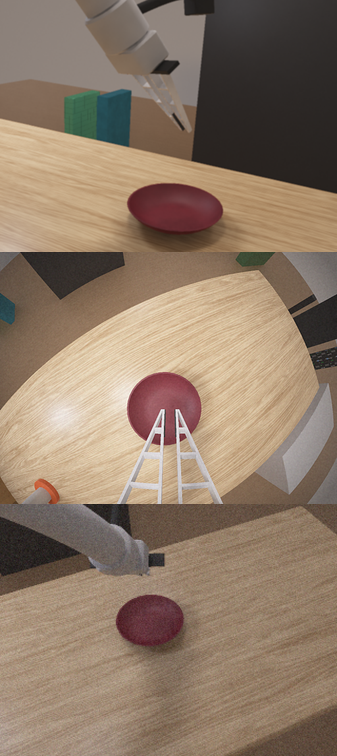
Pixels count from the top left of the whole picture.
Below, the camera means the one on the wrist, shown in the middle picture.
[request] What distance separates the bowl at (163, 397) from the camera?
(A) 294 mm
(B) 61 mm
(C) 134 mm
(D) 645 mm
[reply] (A)
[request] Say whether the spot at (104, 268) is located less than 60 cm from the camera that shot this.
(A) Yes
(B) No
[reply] (B)
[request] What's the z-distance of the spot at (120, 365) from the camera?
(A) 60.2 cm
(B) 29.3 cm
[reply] (B)
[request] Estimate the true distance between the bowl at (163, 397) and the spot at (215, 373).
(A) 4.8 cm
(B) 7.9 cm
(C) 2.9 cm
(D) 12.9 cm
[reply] (D)
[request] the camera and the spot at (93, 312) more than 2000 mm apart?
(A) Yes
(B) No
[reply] (B)
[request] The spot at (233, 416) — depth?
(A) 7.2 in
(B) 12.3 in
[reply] (B)
